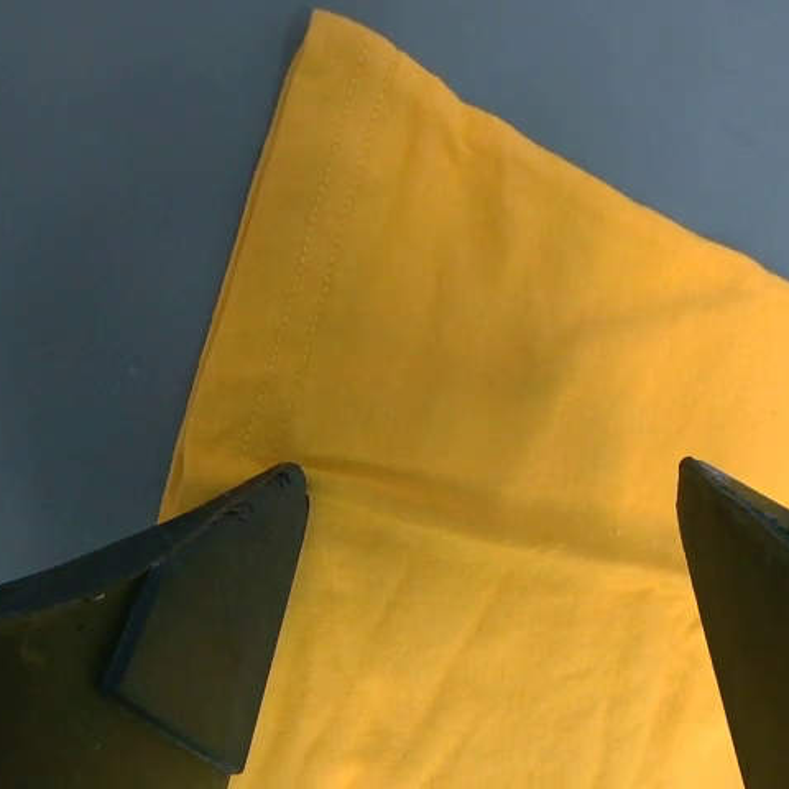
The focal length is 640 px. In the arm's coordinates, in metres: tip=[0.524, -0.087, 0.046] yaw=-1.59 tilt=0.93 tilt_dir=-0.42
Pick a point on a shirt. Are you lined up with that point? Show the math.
Shirt: pixel (508, 378)
Going straight down, the gripper lands at: (448, 465)
Error right in the picture ≈ 0.018 m
Error up in the picture ≈ 0.023 m
Picture right, in the arm's axes = (cos(yaw), sin(yaw)) = (cos(-1.59), sin(-1.59)) = (-0.019, -1.000)
Picture up, in the arm's axes = (-sin(yaw), cos(yaw)) = (1.000, -0.019)
Move = error right × picture right + error up × picture up = 0.018 × (-0.019, -1.000) + 0.023 × (1.000, -0.019) = (0.023, -0.018) m
Goal = tip + move = (0.524, -0.087) + (0.023, -0.018) = (0.547, -0.105) m
Length of the move = √(0.023² + (-0.018)²) = 0.029 m
Lined up (within 0.02 m)? 0.029 ≥ 0.02, so no
